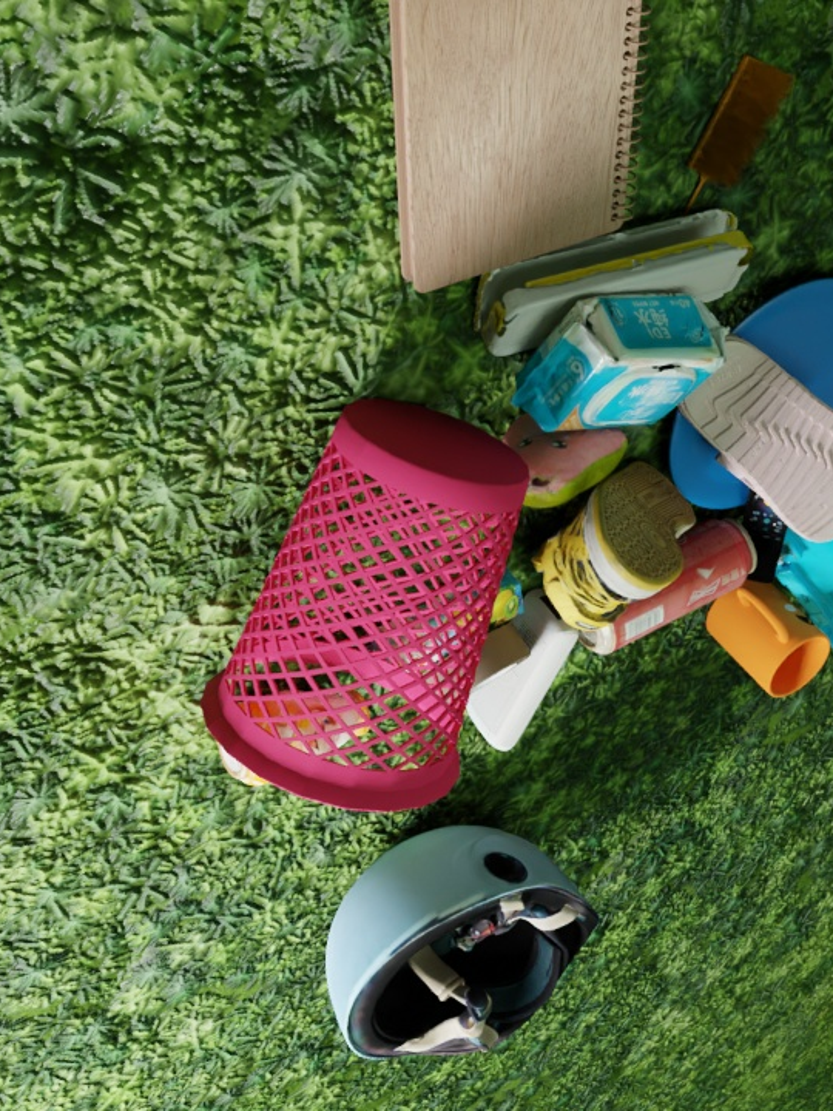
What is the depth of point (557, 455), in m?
0.975
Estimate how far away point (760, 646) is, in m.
1.318
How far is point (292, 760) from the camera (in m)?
1.025
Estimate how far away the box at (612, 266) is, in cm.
97.4
